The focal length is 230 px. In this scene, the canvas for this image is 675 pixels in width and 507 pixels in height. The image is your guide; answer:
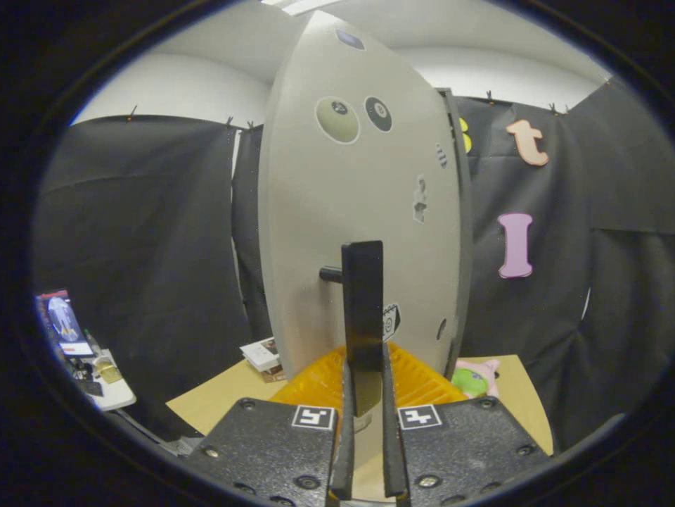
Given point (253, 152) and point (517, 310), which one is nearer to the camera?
point (517, 310)

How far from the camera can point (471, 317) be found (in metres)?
0.77

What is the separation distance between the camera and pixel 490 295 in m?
0.74

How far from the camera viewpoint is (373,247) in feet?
0.34

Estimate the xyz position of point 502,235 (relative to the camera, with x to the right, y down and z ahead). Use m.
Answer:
(0.624, -0.083, 0.696)

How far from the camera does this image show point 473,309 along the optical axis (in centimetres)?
76.8

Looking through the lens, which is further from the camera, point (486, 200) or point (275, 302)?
point (486, 200)

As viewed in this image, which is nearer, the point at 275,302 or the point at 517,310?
the point at 275,302

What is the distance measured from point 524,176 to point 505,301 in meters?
0.59

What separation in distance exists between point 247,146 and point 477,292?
52.84 inches

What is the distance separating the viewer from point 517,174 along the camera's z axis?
24.77 inches

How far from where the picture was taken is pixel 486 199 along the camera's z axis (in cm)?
70.7

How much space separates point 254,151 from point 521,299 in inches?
57.62

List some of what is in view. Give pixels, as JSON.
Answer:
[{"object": "light wooden table", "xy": [223, 398]}, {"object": "white side table", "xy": [110, 394]}, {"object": "door handle", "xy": [362, 303]}, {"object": "shoe cabinet door", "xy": [356, 211]}, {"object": "small box", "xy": [261, 354]}, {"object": "orange ribbed tray", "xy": [423, 380]}]

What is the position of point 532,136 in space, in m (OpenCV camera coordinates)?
(0.799, -0.589, 0.541)

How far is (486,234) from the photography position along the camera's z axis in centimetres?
72.4

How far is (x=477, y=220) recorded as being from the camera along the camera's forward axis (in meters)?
0.74

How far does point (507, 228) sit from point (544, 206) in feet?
0.71
